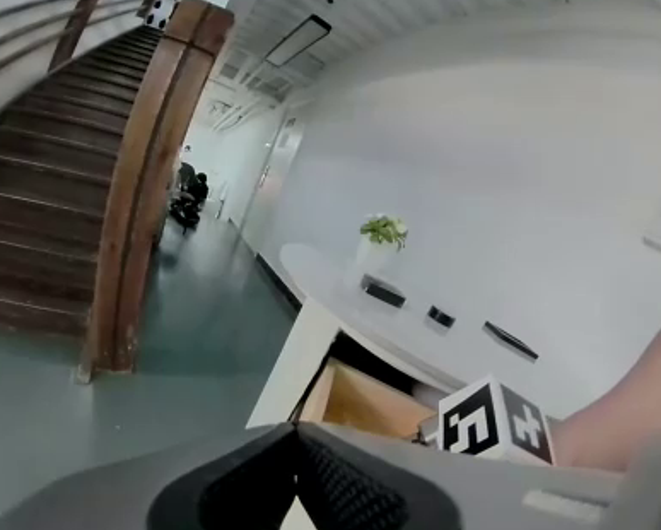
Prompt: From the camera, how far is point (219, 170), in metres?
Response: About 4.889 metres.

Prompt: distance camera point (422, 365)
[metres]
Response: About 0.239 metres.

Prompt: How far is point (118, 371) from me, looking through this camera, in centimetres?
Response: About 78.3 centimetres.

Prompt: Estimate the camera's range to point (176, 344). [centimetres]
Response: About 112.2 centimetres.

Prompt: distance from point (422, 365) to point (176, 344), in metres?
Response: About 1.272 metres.

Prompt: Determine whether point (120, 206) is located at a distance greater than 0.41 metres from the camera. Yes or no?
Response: Yes.

